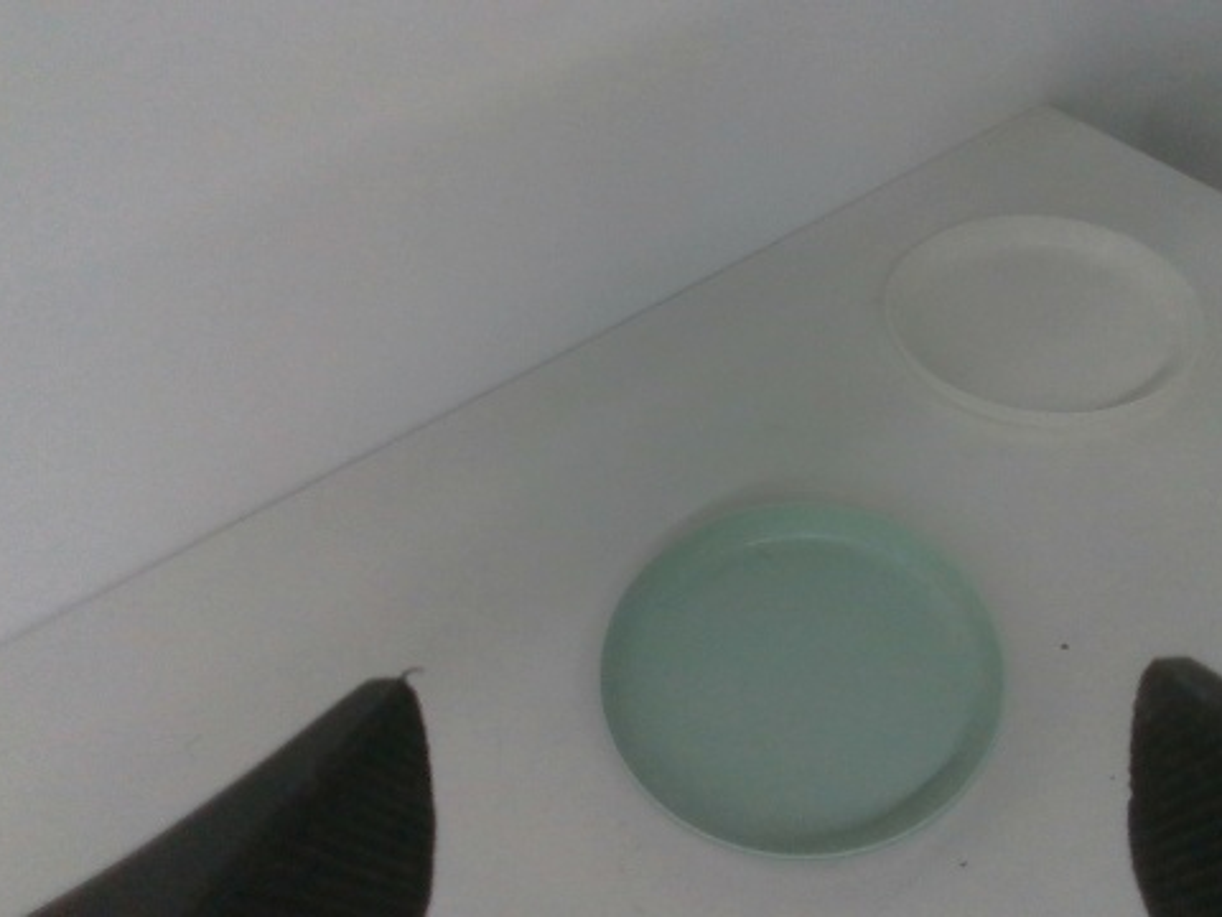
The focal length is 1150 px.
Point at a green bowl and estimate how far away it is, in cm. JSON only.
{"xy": [803, 676], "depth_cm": 55.0}
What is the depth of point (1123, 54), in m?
0.914
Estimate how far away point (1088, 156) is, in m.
0.829
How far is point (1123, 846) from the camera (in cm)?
48.8
